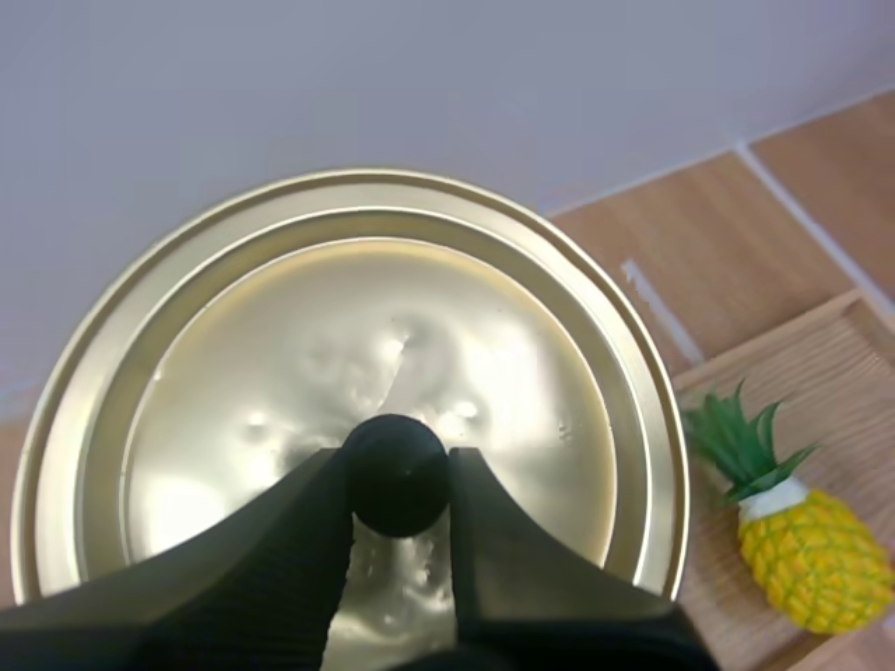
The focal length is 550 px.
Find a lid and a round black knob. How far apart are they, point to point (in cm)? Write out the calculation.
Lid: pixel (327, 301), depth ≈ 15.4 cm
Round black knob: pixel (399, 492), depth ≈ 12.1 cm
Offset across the image ≈ 5.0 cm
Depth offset = 15.4 - 12.1 = 3.3 cm
Total distance = √(offset across the image² + depth offset²) = √(5.0² + 3.3²) = 6.0 cm
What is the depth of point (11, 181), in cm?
18.7
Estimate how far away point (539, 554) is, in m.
0.07
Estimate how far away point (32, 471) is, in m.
0.13
